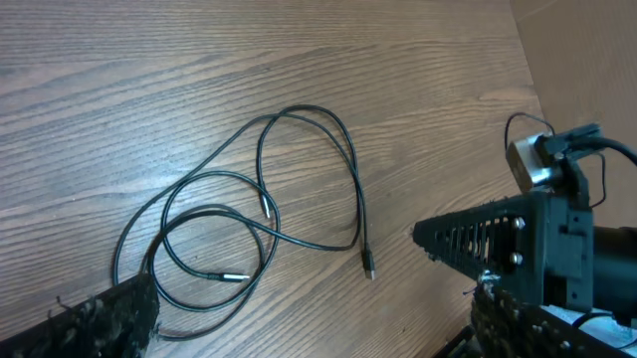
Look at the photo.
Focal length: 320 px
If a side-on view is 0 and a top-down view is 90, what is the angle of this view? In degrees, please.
58
